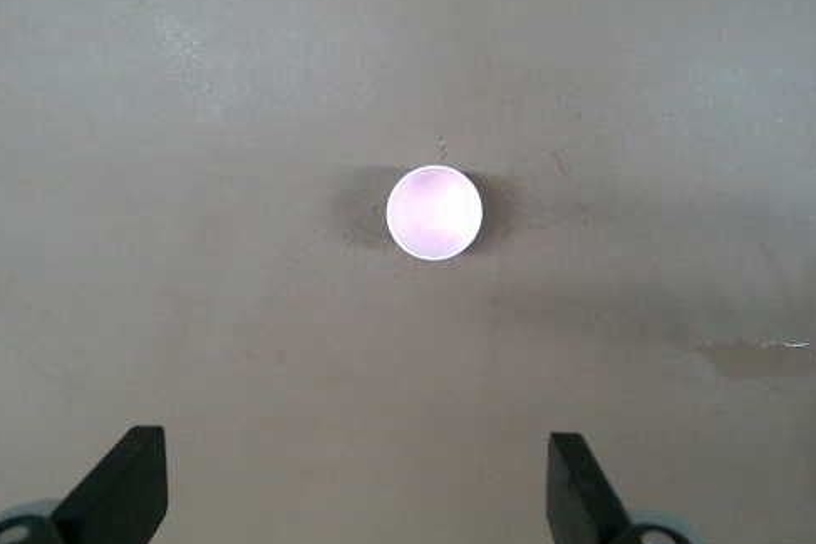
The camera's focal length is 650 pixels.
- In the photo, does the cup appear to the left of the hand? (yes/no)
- No.
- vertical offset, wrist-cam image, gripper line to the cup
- Up 0.034 m.
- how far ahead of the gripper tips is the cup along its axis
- 0.422 m.
